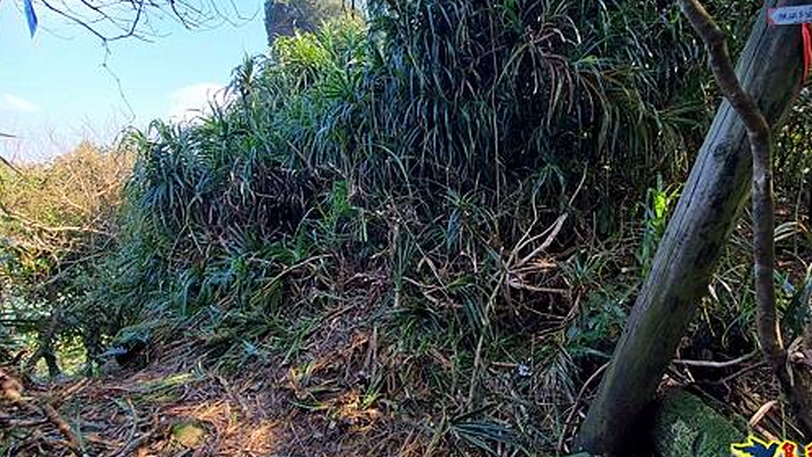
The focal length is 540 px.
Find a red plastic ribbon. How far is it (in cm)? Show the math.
Pixel: (809, 48)
Edges: (804, 84), (811, 23)
Size in the image = sqrt((811 - 804)**2 + (84 - 23)**2) = 61 px
True size ~ 10.5 cm
Distance from the camera = focal length * true size / size in the image = 540 * 10.5 / 61 = 93.0 cm
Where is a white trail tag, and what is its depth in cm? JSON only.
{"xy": [811, 13], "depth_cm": 88.8}
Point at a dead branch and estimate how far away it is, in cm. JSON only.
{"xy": [759, 155], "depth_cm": 92.8}
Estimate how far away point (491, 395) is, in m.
1.502
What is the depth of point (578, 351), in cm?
144.6
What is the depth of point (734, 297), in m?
1.415
